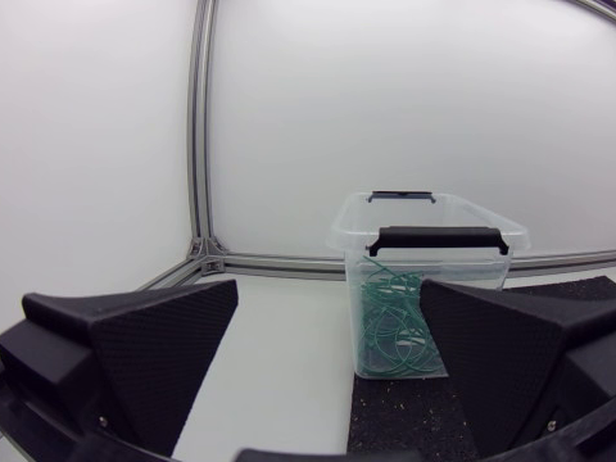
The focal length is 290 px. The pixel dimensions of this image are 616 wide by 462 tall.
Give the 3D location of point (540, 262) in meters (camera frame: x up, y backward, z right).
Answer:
(-0.085, -0.515, 0.536)

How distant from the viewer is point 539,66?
44.3cm

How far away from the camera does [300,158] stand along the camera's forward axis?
0.611 meters

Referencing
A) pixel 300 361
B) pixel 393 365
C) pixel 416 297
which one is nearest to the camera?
pixel 416 297

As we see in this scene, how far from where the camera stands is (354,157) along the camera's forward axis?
0.590 m

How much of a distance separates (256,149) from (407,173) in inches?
13.19

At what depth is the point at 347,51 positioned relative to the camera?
536 mm

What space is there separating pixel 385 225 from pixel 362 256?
26.7 cm

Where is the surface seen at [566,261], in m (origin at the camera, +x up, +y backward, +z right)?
(-0.089, -0.497, 0.622)

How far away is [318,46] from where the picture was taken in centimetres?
54.3

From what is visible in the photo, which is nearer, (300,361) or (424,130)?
(300,361)

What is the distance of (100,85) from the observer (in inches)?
13.04

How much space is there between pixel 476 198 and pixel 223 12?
0.760 metres

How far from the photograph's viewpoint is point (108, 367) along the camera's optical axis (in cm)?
4.4

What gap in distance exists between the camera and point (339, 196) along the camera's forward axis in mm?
615

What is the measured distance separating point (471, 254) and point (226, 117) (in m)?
0.591

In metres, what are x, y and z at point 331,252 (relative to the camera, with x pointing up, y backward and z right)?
(-0.047, -0.645, 0.052)

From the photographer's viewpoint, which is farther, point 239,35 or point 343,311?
point 239,35

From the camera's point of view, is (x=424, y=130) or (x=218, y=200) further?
(x=218, y=200)

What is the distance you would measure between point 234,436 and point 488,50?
806 millimetres

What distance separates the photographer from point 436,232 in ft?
0.709

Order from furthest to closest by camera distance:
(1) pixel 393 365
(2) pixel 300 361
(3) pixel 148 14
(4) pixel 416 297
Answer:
1. (3) pixel 148 14
2. (2) pixel 300 361
3. (1) pixel 393 365
4. (4) pixel 416 297

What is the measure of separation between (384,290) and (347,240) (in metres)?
0.062
